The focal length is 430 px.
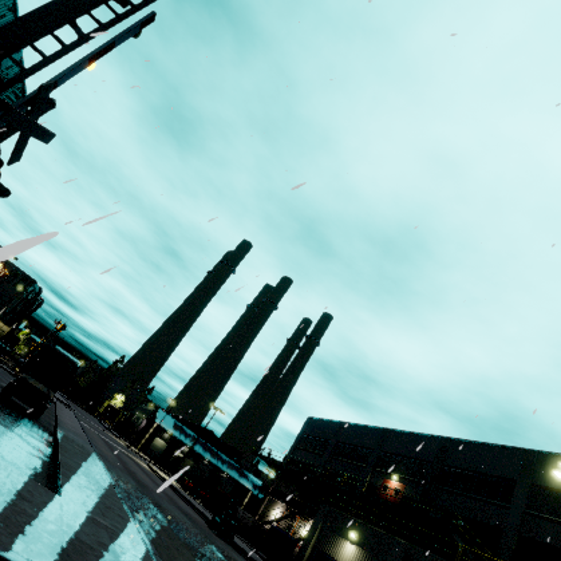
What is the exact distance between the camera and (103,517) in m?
11.6

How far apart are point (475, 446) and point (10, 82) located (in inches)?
1466

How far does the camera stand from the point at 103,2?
858 centimetres

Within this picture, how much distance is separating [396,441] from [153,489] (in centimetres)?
2238

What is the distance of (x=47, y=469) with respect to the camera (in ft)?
52.4

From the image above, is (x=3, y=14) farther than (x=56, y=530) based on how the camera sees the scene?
Yes

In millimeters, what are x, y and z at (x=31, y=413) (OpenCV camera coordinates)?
(-14722, 7795, 28012)

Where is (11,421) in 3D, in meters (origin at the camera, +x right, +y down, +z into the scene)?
(-11.94, 6.20, 21.11)

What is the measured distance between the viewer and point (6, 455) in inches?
545

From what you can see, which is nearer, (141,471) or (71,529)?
(71,529)

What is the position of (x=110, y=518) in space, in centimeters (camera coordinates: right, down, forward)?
(-425, 606, 1196)

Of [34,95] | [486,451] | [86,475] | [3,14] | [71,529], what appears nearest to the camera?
[34,95]

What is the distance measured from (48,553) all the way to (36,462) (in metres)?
10.4

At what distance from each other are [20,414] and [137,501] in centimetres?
949

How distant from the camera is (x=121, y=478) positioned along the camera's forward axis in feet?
84.1

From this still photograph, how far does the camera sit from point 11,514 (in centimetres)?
743

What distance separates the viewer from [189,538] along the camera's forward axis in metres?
20.5

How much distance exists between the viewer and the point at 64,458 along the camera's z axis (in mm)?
16686

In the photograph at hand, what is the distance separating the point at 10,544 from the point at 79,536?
8.90 ft

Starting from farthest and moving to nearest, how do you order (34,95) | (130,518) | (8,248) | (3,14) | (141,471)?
(141,471) → (3,14) → (130,518) → (34,95) → (8,248)

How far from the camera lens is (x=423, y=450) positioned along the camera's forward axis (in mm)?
38218

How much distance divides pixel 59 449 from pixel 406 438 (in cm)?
3204

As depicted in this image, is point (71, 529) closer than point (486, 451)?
Yes
